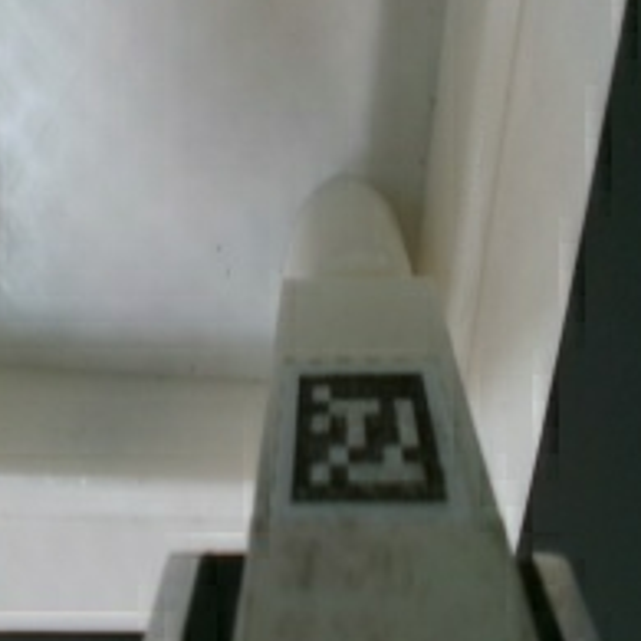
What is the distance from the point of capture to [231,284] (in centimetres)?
13.8

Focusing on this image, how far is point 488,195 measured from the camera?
0.359ft

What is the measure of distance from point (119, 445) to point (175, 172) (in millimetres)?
41

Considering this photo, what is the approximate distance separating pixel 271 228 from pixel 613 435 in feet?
0.382

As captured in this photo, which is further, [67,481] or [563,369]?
[563,369]

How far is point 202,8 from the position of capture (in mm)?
119

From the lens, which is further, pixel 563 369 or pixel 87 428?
pixel 563 369

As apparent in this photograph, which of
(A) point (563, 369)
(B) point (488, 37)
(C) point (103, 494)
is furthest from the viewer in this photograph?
(A) point (563, 369)

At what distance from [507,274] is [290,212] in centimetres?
5.4

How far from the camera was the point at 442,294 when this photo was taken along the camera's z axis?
0.121 meters

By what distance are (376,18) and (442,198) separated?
0.029 meters

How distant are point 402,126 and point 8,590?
0.376 feet

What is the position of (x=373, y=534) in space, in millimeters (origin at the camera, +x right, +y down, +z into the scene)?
(7, 15, 65)

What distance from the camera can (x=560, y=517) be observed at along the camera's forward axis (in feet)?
0.569

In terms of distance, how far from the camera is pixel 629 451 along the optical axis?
6.64 inches

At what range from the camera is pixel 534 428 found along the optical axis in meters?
0.126

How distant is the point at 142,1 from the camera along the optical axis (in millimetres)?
118

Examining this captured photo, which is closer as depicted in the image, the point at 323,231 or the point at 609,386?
the point at 323,231

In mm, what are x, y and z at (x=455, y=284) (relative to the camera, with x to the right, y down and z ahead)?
(30, -5, 117)

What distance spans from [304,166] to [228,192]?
19 millimetres

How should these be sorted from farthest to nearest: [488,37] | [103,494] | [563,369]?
[563,369], [103,494], [488,37]

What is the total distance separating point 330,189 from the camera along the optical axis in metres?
0.130

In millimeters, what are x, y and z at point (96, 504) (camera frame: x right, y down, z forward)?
(-53, 24, 124)
